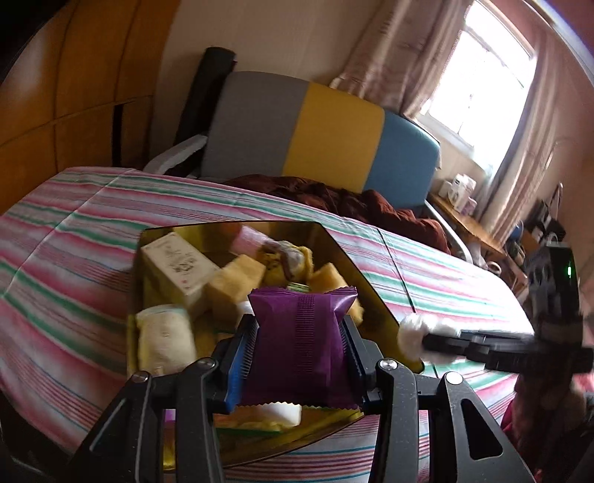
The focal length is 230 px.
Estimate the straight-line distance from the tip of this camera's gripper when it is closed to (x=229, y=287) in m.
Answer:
0.11

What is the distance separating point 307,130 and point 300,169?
7.13 inches

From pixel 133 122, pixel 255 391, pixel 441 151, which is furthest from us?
pixel 441 151

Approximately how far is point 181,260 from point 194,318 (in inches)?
2.61

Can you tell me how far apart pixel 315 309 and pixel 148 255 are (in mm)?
216

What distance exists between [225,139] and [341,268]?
0.87m

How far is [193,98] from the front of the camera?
2.688 feet

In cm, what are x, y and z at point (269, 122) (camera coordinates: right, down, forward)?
(-11.3, -59.7, 86.1)

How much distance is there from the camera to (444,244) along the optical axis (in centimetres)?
63.8

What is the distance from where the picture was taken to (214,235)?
313 mm

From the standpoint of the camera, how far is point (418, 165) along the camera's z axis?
3.192 feet

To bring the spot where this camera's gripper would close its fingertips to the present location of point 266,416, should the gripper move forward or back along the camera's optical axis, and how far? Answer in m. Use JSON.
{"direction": "forward", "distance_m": 0.028}

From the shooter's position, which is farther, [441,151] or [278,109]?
[441,151]

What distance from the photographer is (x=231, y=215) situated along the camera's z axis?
1.368 feet

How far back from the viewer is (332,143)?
0.91 metres

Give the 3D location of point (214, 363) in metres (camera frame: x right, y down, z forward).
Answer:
(-0.030, 0.038, 0.074)

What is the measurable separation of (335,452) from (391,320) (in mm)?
167

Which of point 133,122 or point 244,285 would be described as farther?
point 133,122

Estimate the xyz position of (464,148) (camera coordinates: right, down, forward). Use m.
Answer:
(1.224, -0.808, 1.168)

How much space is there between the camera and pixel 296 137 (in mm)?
895

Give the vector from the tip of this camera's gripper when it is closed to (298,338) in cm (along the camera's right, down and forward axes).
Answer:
(0.1, -0.2, -3.8)

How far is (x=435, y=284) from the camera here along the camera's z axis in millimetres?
456

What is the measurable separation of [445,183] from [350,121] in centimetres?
88.6

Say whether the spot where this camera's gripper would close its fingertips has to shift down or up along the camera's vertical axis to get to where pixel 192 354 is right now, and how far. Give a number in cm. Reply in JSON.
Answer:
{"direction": "down", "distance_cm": 4.9}

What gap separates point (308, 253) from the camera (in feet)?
0.96

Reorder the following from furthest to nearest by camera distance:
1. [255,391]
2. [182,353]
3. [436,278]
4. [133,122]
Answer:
1. [133,122]
2. [436,278]
3. [182,353]
4. [255,391]

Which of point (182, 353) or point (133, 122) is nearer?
point (182, 353)
